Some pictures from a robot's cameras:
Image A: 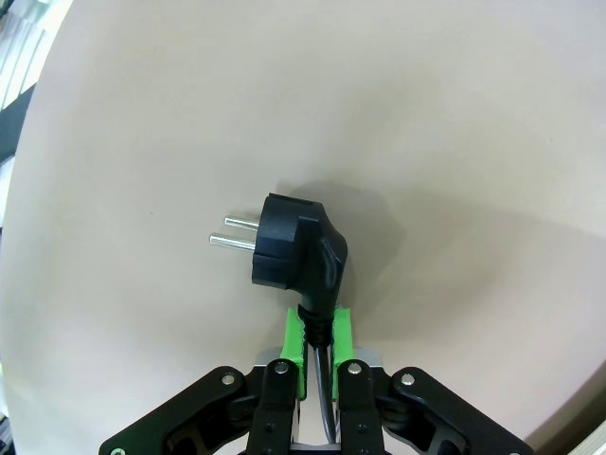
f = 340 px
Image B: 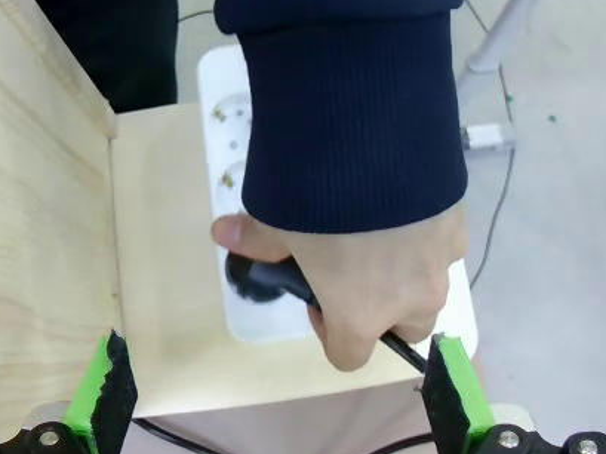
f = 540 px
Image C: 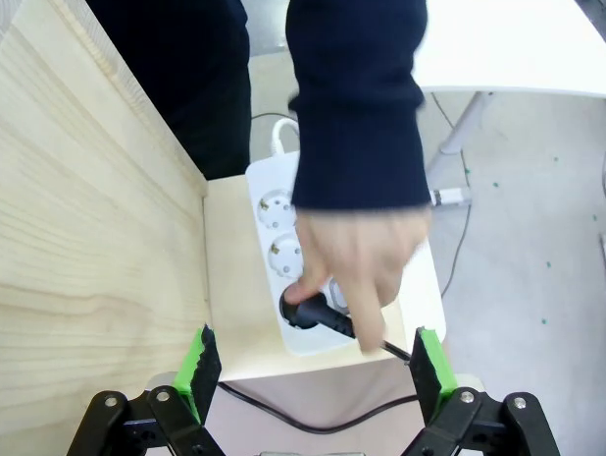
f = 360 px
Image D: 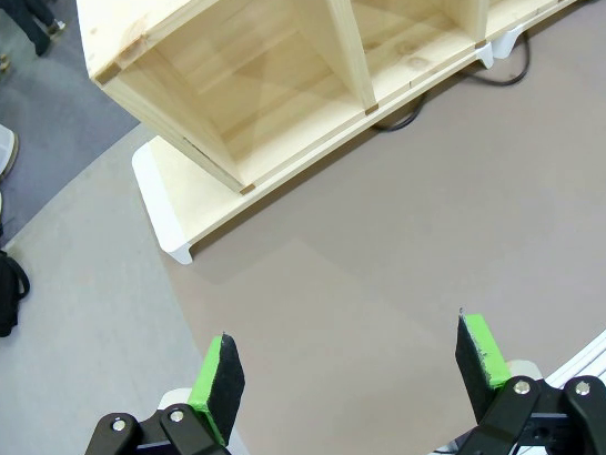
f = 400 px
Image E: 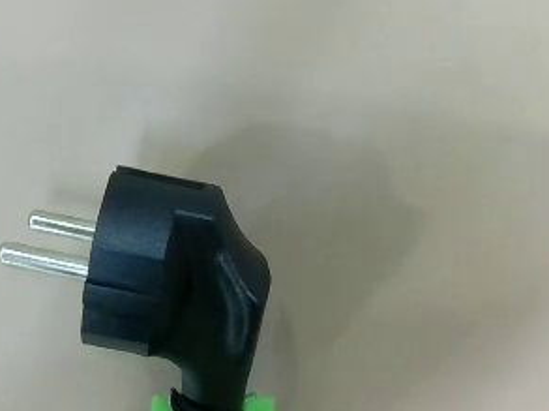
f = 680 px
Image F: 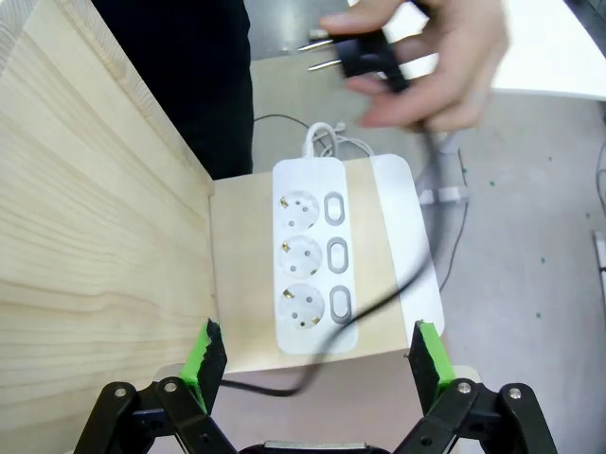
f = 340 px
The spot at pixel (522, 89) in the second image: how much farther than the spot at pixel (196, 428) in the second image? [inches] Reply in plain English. Compared with the spot at pixel (196, 428) in the second image, the spot at pixel (522, 89) in the second image is farther from the lens by 41.6 inches.
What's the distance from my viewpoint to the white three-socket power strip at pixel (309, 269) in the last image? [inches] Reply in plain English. From where the picture was taken, the white three-socket power strip at pixel (309, 269) in the last image is about 11.3 inches away.
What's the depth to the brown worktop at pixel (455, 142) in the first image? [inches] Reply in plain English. From where the picture was taken, the brown worktop at pixel (455, 142) in the first image is about 5.2 inches away.
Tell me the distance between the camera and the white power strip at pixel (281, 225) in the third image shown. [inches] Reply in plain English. The camera's distance to the white power strip at pixel (281, 225) in the third image shown comes out to 11.8 inches.
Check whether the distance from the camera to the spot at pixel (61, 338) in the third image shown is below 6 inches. yes
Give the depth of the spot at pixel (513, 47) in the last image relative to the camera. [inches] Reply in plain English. The spot at pixel (513, 47) in the last image sits 18.6 inches from the camera.
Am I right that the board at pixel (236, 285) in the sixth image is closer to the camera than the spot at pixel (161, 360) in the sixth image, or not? no
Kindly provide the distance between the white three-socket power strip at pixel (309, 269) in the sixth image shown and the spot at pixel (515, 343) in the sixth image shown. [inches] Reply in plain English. The 3D distance between the white three-socket power strip at pixel (309, 269) in the sixth image shown and the spot at pixel (515, 343) in the sixth image shown comes to 51.2 inches.
